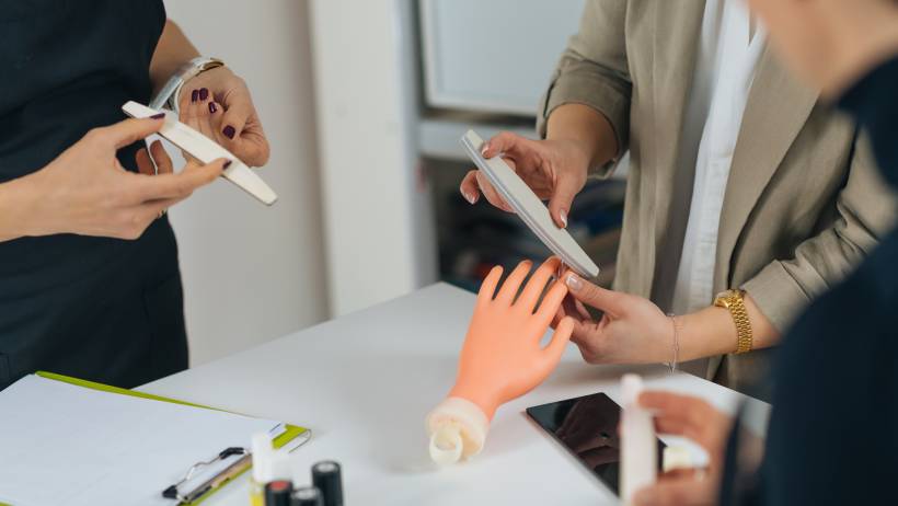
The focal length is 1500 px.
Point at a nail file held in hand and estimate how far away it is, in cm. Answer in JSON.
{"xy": [206, 152], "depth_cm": 131.4}
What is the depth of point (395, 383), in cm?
140.0
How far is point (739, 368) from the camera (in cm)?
146.7
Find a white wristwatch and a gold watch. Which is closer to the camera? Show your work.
White wristwatch: pixel (180, 80), depth ≈ 159.0 cm
Gold watch: pixel (738, 318), depth ≈ 140.1 cm
Comparison: 140.1 < 159.0
Answer: gold watch
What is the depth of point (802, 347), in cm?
85.3
